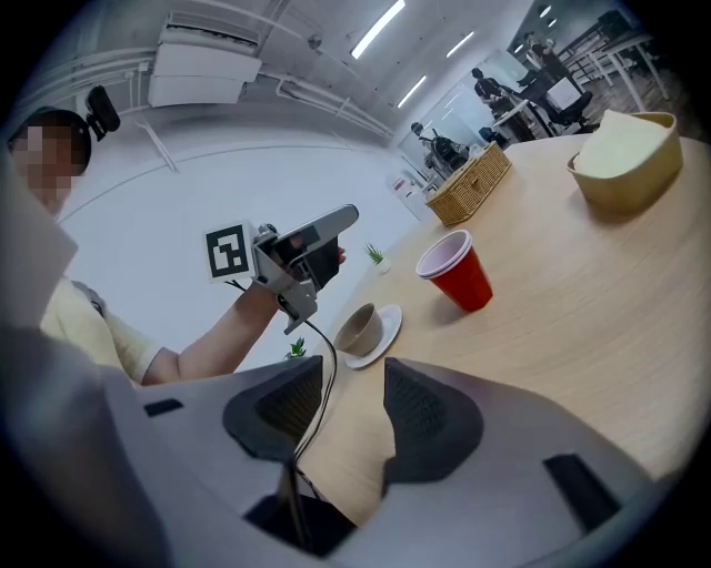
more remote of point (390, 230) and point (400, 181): point (400, 181)
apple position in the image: not in frame
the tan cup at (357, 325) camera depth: 0.4 m
